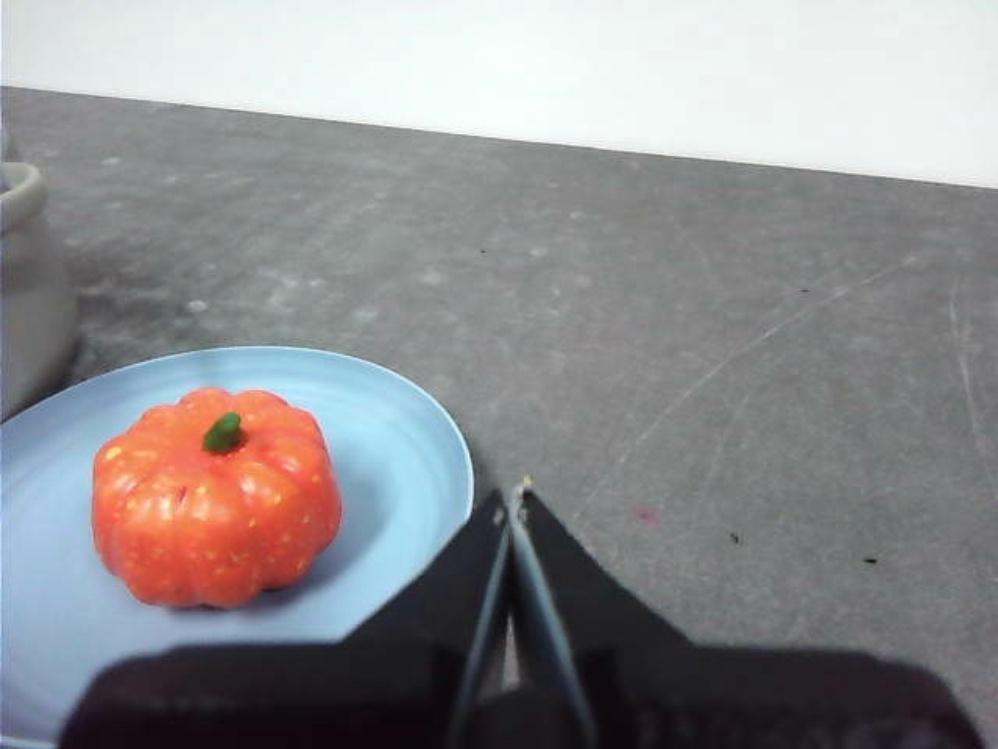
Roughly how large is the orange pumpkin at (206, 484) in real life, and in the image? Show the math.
Real size ~ 7.2 cm
Opposite edges: (175, 405), (250, 596)
Apparent size = sqrt((250 - 175)**2 + (596 - 405)**2) = 205 px
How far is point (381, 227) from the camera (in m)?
0.537
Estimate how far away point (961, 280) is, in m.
0.500
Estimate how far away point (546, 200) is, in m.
0.599
